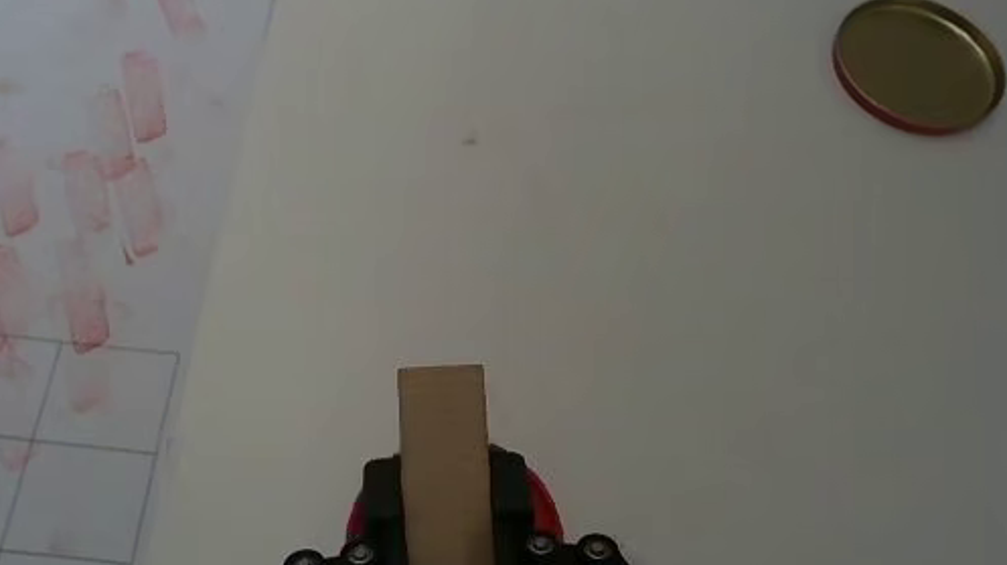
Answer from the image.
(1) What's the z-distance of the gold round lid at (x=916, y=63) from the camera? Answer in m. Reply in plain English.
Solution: The estimated depth of the gold round lid at (x=916, y=63) from the camera is 0.315 meters.
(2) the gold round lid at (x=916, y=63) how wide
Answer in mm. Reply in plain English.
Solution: To grasp the gold round lid at (x=916, y=63), the gripper must open about 67 millimeters.
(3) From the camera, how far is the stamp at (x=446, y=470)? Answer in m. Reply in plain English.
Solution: From where the picture was taken, the stamp at (x=446, y=470) is about 0.163 meters away.
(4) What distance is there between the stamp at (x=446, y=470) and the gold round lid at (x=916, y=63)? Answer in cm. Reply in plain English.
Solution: A straight line from the stamp at (x=446, y=470) to the gold round lid at (x=916, y=63) would be 27.5 centimeters long.
